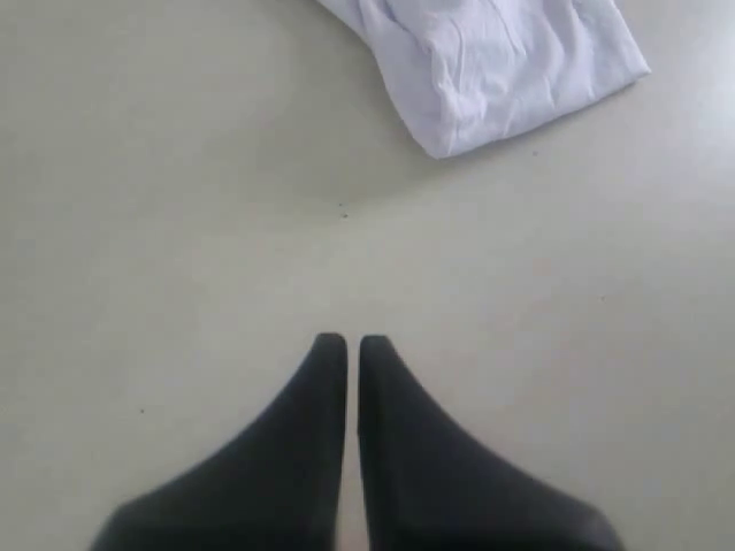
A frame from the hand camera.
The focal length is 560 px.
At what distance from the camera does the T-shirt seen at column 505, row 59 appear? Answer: Approximately 0.392m
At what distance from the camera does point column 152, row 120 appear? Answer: Approximately 0.381m
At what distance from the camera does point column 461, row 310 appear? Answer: Approximately 0.370m
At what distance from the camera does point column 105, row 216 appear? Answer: Approximately 0.353m
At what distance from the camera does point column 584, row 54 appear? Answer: Approximately 0.431m
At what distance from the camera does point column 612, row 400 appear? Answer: Approximately 0.368m
